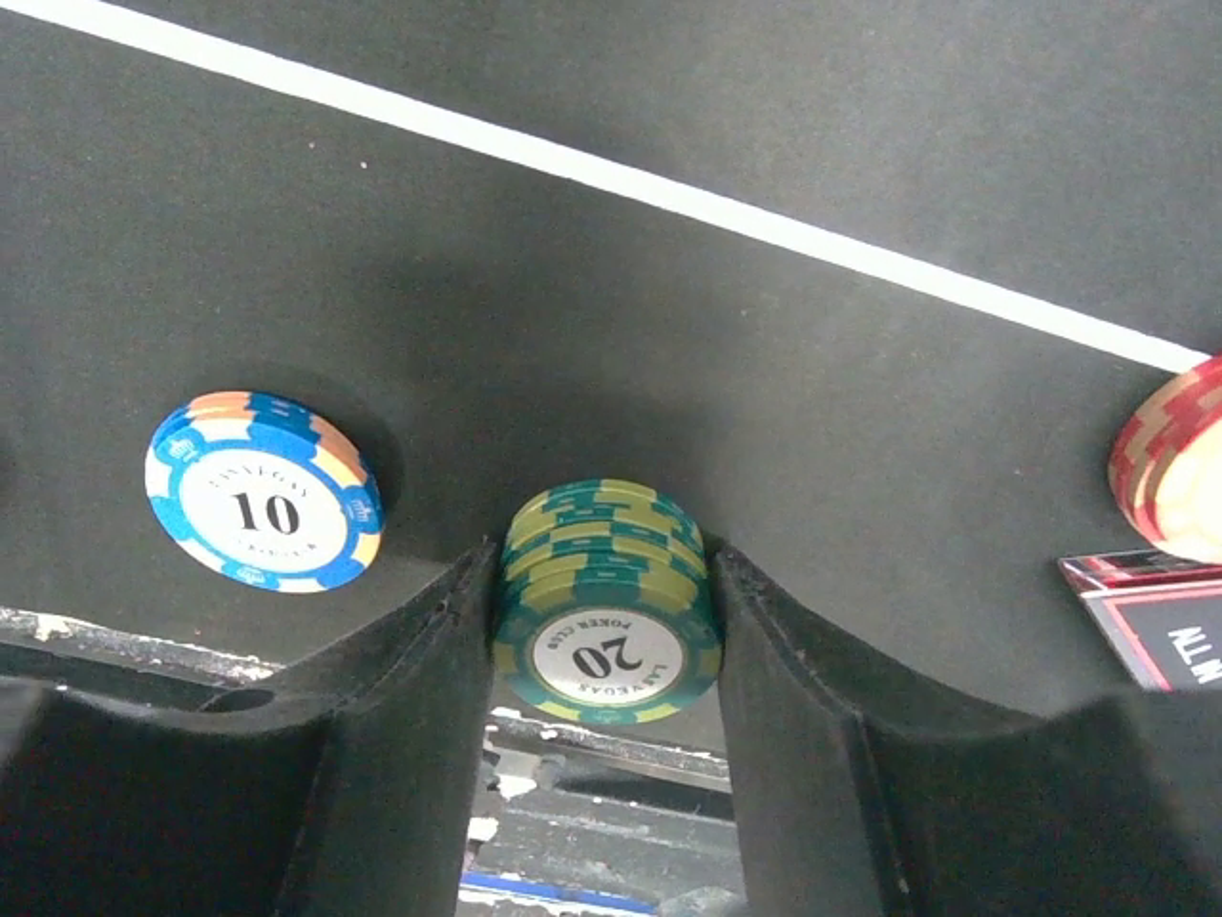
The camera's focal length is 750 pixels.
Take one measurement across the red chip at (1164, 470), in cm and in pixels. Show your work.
Real size ≈ 2.9 cm
Opposite edges: (1164, 384), (1164, 551)
Apparent size = 551 - 384 = 167 px
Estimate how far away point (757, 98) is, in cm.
9.8
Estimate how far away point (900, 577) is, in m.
0.152
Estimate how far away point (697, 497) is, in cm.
14.0
